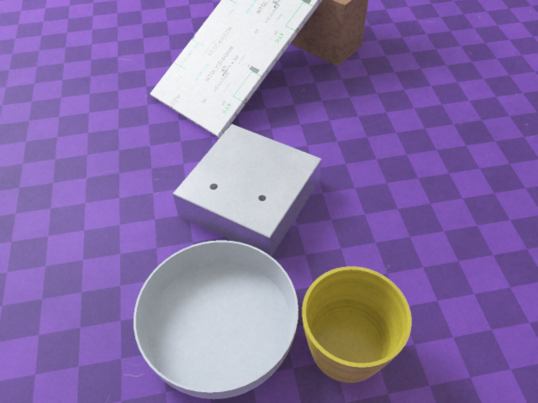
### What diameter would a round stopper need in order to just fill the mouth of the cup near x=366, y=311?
approximately 1.8 in

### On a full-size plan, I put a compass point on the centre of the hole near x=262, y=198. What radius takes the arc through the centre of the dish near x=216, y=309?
approximately 2.9 in

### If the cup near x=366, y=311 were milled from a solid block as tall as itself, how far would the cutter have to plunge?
approximately 1.4 in

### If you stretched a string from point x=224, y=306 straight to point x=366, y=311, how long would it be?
approximately 2.9 in

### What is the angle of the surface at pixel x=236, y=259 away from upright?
approximately 13 deg

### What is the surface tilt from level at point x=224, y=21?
approximately 24 deg

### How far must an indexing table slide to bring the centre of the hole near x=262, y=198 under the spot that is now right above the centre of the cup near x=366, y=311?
approximately 3.6 in

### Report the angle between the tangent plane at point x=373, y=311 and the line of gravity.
approximately 10 deg

